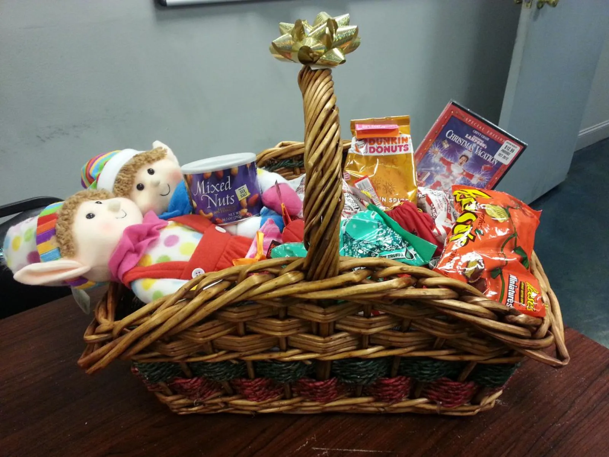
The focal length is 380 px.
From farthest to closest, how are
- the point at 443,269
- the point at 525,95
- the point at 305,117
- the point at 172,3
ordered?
the point at 525,95 > the point at 172,3 > the point at 443,269 > the point at 305,117

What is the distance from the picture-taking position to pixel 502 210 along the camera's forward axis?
54 centimetres

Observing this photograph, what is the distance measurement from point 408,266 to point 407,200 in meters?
0.33

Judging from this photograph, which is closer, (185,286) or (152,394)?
(185,286)

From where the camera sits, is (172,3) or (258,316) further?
(172,3)

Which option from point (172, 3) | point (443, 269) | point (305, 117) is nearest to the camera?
point (305, 117)

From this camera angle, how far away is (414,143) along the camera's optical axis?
178 centimetres

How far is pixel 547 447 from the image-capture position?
455 millimetres

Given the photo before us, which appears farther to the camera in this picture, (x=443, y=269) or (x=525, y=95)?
(x=525, y=95)

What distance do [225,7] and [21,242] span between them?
2.79ft

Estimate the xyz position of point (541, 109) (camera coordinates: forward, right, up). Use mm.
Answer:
(1612, 997, 501)

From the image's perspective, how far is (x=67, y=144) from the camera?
976mm

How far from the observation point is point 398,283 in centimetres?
38

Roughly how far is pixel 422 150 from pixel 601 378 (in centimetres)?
47

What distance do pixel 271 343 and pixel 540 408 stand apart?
1.21ft

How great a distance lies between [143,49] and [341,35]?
798 millimetres

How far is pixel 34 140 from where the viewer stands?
3.06 feet

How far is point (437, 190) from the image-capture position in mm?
731

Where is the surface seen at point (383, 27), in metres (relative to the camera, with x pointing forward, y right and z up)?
(1.41, 0.29, 0.74)

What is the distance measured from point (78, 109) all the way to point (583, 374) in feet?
3.80

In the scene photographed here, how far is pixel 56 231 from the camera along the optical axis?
0.51 meters

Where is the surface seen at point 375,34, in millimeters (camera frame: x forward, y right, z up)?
(1403, 260, 711)

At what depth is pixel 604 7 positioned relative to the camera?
64.7 inches
